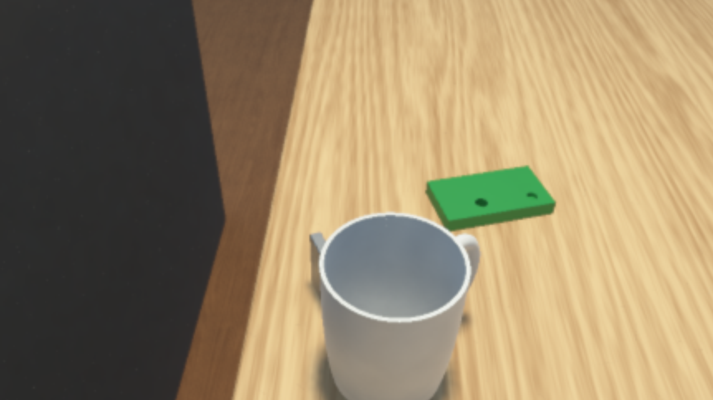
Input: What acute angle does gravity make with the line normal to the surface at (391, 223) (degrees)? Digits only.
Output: 88
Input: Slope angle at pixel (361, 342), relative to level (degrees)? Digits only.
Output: 89
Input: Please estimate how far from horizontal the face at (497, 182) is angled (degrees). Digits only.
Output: 0
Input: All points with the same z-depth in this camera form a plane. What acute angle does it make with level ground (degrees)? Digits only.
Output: 50
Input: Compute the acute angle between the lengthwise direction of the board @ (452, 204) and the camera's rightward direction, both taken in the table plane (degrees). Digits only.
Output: 15
